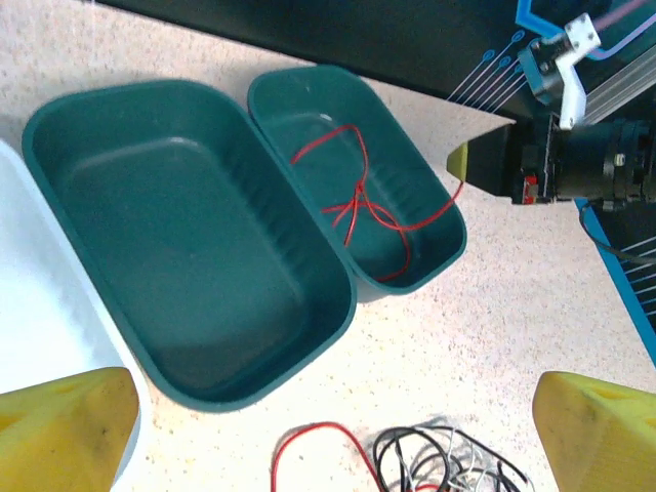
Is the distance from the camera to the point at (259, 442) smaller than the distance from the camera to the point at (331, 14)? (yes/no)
yes
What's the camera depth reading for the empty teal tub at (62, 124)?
approx. 27.6 centimetres
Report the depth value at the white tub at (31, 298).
approx. 26.5 centimetres
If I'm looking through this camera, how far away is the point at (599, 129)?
approx. 28.5 centimetres
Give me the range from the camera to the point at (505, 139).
approx. 32.2 centimetres
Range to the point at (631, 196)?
approx. 27.9 centimetres
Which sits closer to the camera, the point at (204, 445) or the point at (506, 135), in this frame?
the point at (204, 445)
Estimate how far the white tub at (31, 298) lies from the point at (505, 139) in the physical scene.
approx. 36.8 centimetres
